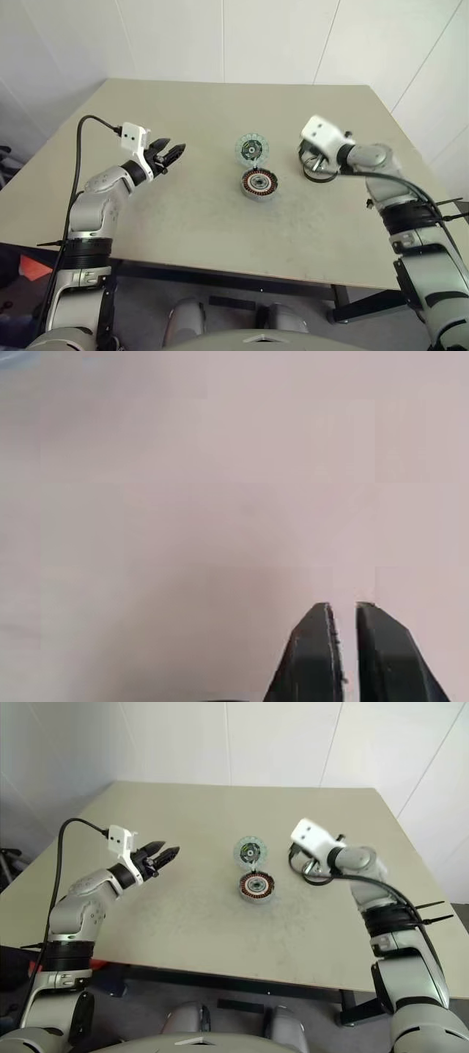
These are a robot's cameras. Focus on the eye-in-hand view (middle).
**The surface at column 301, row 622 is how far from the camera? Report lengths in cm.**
9.3 cm

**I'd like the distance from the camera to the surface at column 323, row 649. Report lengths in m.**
0.081 m

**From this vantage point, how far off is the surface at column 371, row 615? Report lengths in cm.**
9.0 cm

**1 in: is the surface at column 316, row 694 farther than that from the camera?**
Yes

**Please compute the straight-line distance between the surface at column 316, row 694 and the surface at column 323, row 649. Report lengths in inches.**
0.4 in

